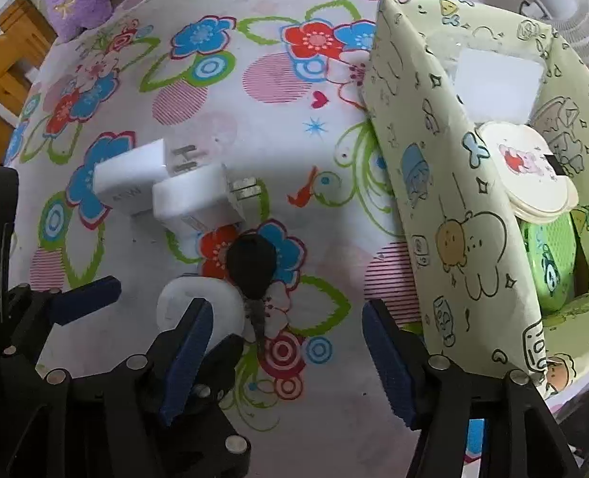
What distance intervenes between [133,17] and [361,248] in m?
0.446

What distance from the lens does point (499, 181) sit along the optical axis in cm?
7.5

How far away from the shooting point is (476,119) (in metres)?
0.149

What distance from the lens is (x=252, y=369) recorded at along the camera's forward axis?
0.162 meters

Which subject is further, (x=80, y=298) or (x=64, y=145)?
(x=64, y=145)

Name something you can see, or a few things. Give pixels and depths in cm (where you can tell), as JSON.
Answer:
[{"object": "key", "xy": [251, 265], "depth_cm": 17.6}, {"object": "yellow-green cartoon box", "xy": [445, 171], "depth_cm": 9.8}, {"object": "white case", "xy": [176, 299], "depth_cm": 15.9}, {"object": "white fan", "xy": [568, 1]}]

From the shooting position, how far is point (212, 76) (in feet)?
0.739

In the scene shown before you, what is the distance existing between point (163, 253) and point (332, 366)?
0.433ft

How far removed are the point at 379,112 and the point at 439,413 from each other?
0.165 metres

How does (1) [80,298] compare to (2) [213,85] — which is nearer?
(1) [80,298]

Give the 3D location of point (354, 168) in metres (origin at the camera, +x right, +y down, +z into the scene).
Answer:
(0.040, -0.048, 0.190)

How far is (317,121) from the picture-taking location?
0.202 meters

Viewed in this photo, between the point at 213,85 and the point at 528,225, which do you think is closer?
the point at 528,225

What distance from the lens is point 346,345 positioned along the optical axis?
0.162m

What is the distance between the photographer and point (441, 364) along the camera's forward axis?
0.224 ft

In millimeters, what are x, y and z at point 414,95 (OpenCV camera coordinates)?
(53, -62, 108)

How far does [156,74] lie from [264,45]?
0.113 meters

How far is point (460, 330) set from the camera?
10.0 cm
